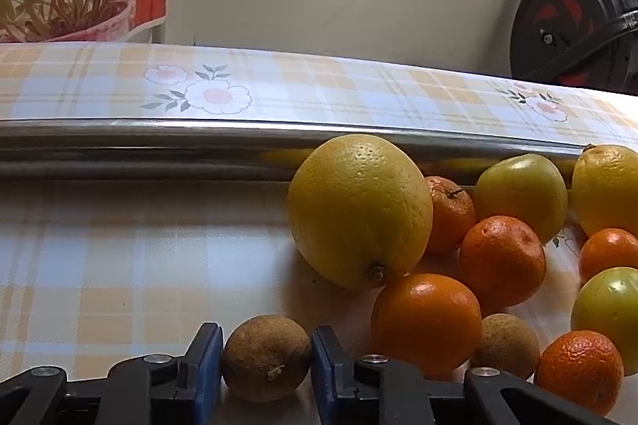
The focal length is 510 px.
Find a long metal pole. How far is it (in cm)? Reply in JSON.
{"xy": [0, 147], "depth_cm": 20.2}
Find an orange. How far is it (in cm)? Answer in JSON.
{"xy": [427, 324], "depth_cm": 15.9}
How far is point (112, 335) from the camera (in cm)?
17.0
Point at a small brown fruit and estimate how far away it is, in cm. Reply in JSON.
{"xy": [267, 357], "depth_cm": 13.8}
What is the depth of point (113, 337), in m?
0.17
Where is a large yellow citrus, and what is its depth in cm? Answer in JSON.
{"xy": [359, 212], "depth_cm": 16.7}
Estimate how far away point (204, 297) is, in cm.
18.9
